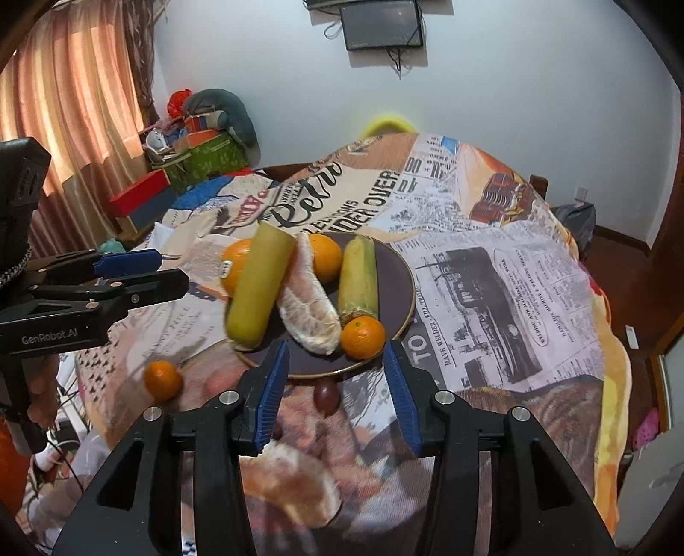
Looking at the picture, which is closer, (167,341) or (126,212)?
(167,341)

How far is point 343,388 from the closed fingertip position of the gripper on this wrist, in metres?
0.08

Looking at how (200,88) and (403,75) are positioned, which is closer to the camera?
(403,75)

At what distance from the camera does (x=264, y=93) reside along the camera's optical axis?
1.29 meters

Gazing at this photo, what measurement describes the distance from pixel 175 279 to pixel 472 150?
0.68 metres

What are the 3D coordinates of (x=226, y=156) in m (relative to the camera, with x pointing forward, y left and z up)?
(1.454, 0.686, 0.810)

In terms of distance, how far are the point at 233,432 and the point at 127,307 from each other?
0.10 meters

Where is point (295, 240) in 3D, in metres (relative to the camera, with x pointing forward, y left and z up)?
(0.223, 0.033, 0.037)

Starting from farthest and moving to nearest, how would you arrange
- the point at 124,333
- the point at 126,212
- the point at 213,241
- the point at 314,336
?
the point at 126,212 > the point at 213,241 > the point at 124,333 > the point at 314,336

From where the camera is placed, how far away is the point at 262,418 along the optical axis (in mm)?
72

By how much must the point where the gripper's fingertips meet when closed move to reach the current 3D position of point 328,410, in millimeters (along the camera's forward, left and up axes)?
(46, 5, -55)

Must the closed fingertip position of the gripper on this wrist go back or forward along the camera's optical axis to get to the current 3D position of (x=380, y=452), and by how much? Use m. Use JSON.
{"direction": "forward", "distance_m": 0.022}

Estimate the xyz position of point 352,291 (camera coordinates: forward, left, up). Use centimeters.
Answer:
(22.3, -1.5, -0.6)

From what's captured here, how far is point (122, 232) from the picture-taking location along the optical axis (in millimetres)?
919

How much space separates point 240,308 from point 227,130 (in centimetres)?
167.7

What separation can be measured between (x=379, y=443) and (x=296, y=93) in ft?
5.46

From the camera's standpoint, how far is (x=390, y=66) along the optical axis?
100.3cm

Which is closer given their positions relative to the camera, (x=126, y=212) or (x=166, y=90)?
(x=126, y=212)

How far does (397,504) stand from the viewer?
121 mm

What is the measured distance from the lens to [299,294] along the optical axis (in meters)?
0.22

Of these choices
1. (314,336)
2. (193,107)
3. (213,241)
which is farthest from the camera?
(193,107)

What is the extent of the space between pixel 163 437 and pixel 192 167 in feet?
5.44

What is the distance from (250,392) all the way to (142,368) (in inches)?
9.04

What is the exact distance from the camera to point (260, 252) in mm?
213

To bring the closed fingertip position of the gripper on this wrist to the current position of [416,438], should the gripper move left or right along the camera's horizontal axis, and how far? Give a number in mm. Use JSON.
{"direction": "right", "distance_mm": 23}

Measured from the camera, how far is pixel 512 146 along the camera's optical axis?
1.06 meters

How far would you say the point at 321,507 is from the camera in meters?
0.12
